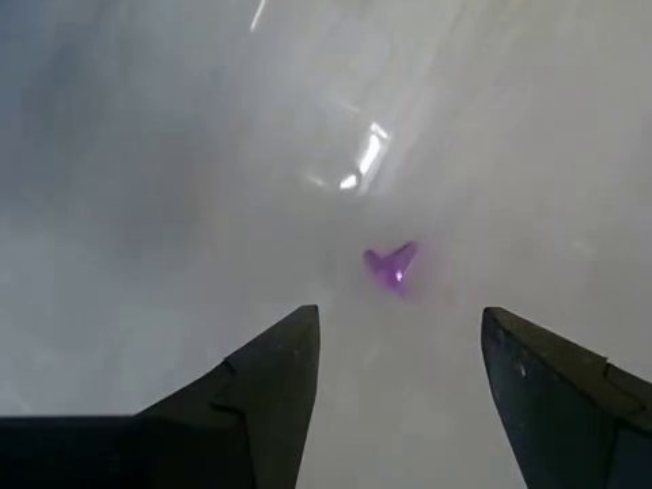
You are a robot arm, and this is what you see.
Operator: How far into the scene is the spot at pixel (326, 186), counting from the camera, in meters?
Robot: about 0.162 meters
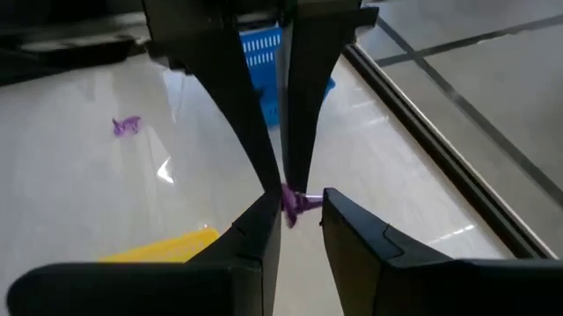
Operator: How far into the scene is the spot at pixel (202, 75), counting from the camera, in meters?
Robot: about 0.098 meters
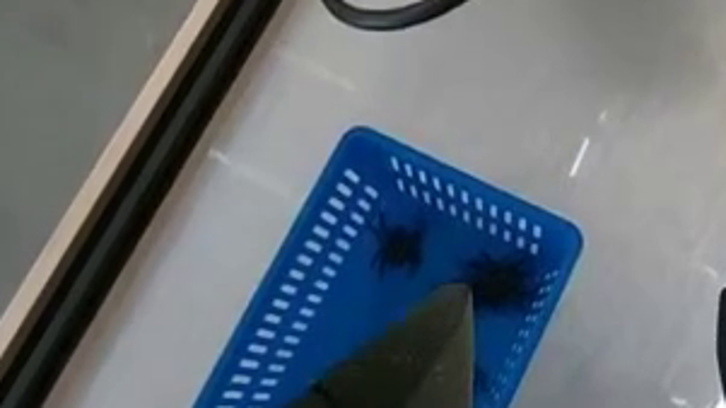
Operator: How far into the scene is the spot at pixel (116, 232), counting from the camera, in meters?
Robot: about 0.410 meters
